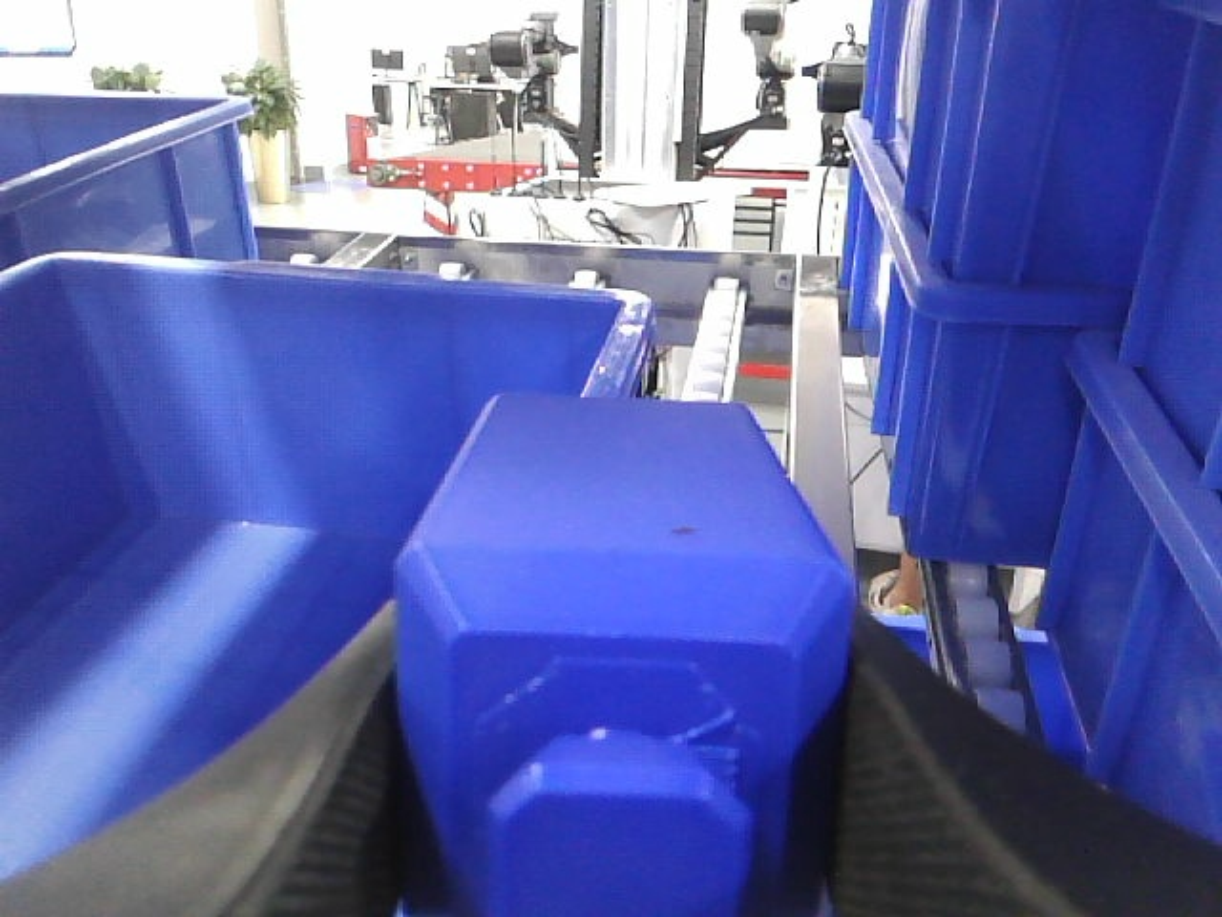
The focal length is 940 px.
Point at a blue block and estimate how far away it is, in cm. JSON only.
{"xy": [617, 568], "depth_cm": 9.0}
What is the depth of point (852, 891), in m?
0.091
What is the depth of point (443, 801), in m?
0.087
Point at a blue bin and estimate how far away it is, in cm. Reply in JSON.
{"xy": [231, 438], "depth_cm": 56.7}
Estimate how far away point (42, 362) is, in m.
0.523
